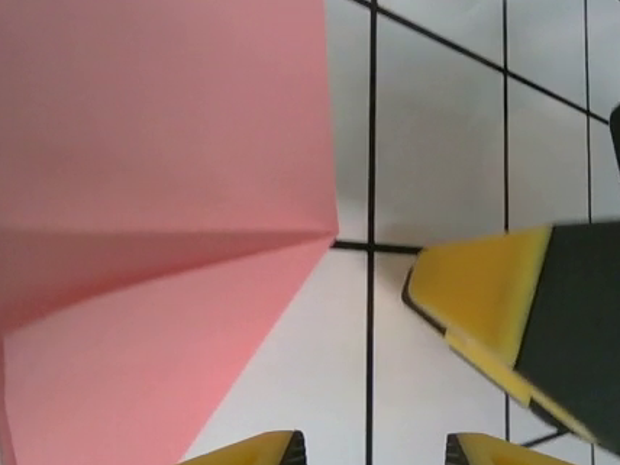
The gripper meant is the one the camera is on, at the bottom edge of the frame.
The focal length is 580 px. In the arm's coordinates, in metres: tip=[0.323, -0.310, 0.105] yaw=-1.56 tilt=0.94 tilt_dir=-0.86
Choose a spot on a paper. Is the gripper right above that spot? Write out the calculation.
Paper: at (147, 36)
Where the gripper would land: (127, 391)
Error right in the picture ≈ 0.001 m
Error up in the picture ≈ 0.104 m
Picture right, in the arm's axes = (cos(yaw), sin(yaw)) = (cos(-1.56), sin(-1.56)) = (0.011, -1.000)
Picture up, in the arm's axes = (-sin(yaw), cos(yaw)) = (1.000, 0.011)
Move = error right * picture right + error up * picture up = 0.001 * (0.011, -1.000) + 0.104 * (1.000, 0.011) = (0.104, 0.000) m
New position = tip + move = (0.323, -0.310) + (0.104, 0.000) = (0.427, -0.310) m
Length of the move = sqrt(0.104^2 + 0.000^2) = 0.104 m
Lined up (within 0.02 m)? 0.104 >= 0.02, so no
